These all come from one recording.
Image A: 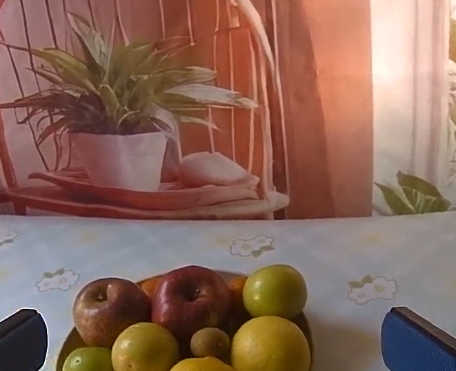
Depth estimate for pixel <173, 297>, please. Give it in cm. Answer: From the viewpoint of this photo, pixel <173, 297> is 37.0 cm away.
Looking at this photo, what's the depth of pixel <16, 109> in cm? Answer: In this image, the depth of pixel <16, 109> is roughly 67.2 cm.
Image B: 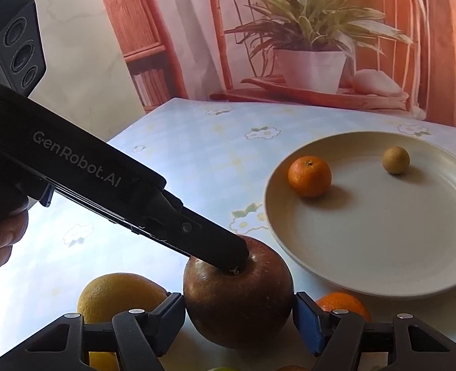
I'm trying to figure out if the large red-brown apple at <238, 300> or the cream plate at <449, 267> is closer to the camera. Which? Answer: In the comparison between the large red-brown apple at <238, 300> and the cream plate at <449, 267>, the closer to the camera is the large red-brown apple.
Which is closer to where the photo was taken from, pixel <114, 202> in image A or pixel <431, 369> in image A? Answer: When pixel <114, 202> in image A and pixel <431, 369> in image A are compared by distance to the camera, the closer is pixel <431, 369> in image A.
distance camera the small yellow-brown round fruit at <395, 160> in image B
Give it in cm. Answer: The camera sees the small yellow-brown round fruit at <395, 160> in image B at a depth of 24.4 cm.
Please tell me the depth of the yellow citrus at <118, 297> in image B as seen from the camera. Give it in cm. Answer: The photo places the yellow citrus at <118, 297> in image B at a depth of 15.8 cm.
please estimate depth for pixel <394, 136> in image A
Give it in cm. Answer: The range from the camera to pixel <394, 136> in image A is 60.5 cm.
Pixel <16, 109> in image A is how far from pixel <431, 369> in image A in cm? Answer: In the real scene, pixel <431, 369> in image A and pixel <16, 109> in image A are separated by 67.9 cm, point to point.
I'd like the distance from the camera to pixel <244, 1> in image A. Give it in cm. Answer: Pixel <244, 1> in image A has a depth from the camera of 54.5 cm.
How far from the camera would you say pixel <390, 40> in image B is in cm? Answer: Measured from the camera, pixel <390, 40> in image B is 38.9 cm away.
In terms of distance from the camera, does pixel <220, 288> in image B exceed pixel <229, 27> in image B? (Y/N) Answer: N
